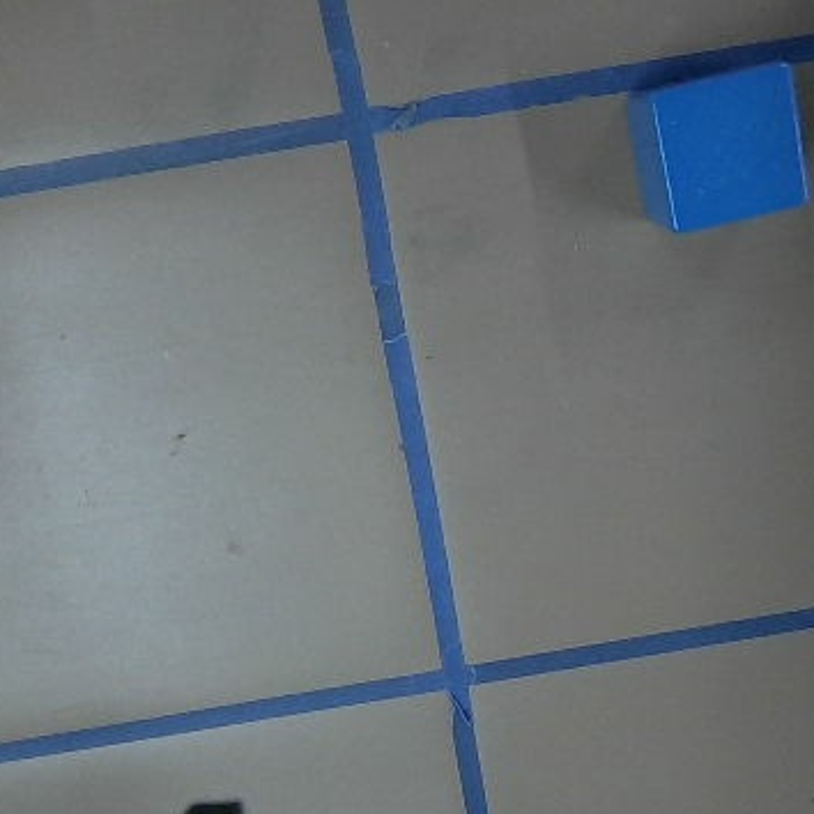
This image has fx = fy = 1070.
width of the blue block in scene - 0.058m.
